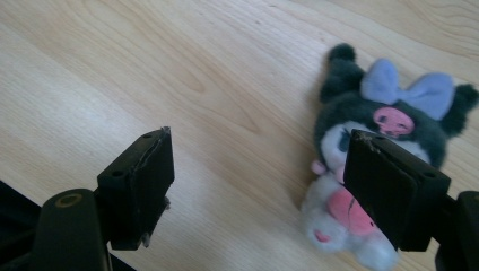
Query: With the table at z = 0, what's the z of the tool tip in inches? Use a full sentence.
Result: The fingertips are 2.5 inches off the table.
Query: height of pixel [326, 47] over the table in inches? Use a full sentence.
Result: Pixel [326, 47] is 0.0 inches above the table.
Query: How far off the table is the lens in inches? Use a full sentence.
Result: The lens's height over the table is 6.9 inches.
